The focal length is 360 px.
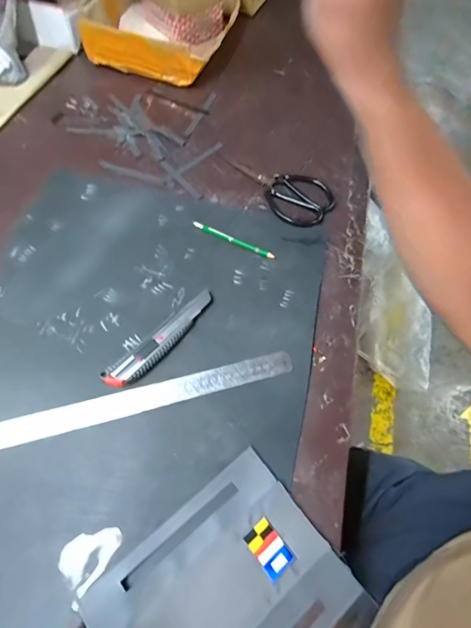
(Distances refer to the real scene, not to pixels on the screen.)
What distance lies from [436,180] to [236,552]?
39.8 centimetres

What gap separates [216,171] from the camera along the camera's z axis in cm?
62.7

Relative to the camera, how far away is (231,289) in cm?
50.8

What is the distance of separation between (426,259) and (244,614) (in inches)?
14.88

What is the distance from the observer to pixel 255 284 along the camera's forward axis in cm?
51.6

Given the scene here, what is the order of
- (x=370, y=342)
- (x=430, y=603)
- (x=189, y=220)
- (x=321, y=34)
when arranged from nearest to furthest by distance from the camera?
(x=321, y=34)
(x=430, y=603)
(x=189, y=220)
(x=370, y=342)

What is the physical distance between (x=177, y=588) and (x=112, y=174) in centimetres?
58.7

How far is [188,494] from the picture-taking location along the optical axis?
0.385m

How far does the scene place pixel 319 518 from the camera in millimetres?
384

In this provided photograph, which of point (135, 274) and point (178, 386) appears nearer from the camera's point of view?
point (178, 386)

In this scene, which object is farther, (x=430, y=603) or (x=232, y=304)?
(x=232, y=304)

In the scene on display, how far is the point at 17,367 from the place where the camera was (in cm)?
44.7

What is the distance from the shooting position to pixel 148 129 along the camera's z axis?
659 mm

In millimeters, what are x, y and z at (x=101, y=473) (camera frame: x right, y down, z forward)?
(-146, 174, 391)

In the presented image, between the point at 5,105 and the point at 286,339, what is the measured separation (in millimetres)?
687

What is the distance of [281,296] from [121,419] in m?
0.262

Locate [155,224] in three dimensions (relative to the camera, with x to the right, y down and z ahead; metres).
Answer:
(-0.126, -0.141, 0.564)

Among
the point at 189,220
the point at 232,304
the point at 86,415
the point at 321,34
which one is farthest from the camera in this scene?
the point at 189,220

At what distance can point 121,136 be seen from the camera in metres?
0.658

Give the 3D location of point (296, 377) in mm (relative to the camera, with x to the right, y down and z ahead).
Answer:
(77, 80, 449)

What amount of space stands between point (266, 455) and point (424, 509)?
0.235 meters

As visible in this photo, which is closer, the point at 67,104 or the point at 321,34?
the point at 321,34

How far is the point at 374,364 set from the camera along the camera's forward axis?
1.256m
